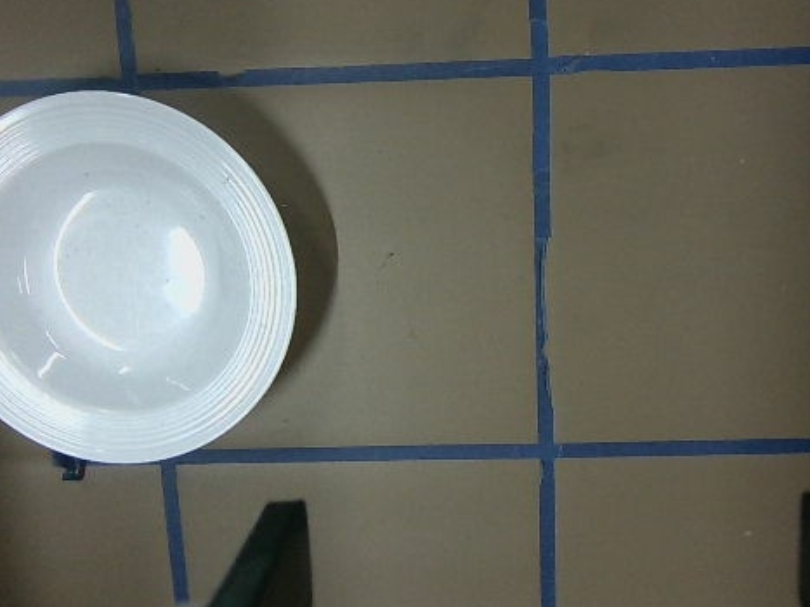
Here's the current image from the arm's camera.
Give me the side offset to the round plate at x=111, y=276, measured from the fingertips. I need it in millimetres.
245 millimetres left
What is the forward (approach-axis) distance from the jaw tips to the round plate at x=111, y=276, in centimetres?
Around 33.4 centimetres
